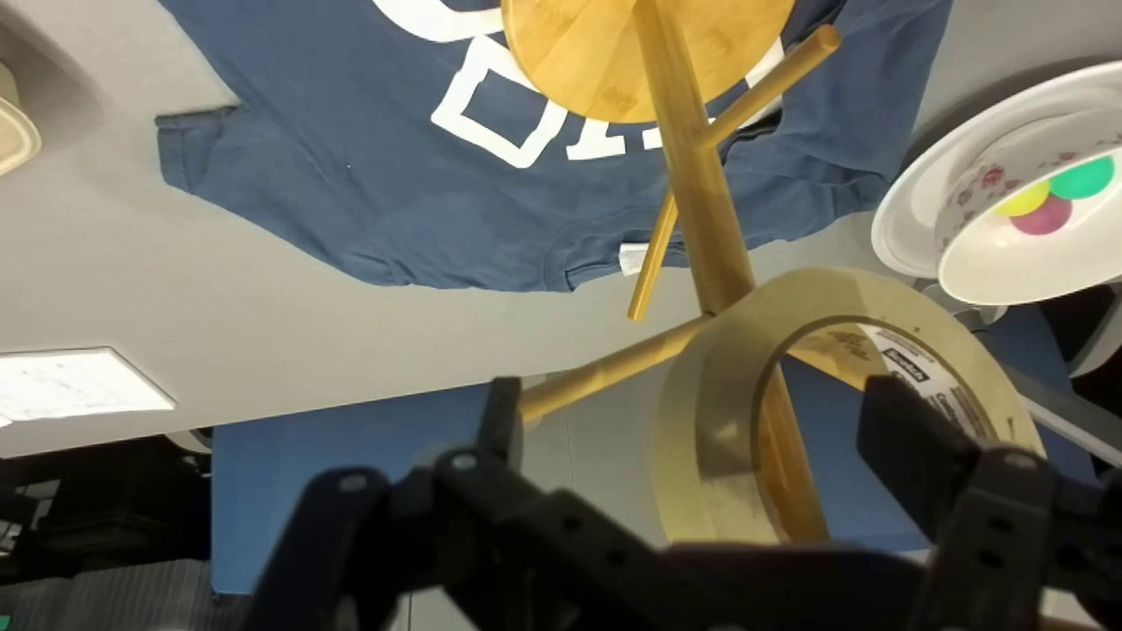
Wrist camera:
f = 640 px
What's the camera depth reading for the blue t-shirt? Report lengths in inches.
17.7
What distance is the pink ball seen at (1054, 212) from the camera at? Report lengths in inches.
18.7
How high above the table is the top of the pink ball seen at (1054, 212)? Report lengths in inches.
2.6
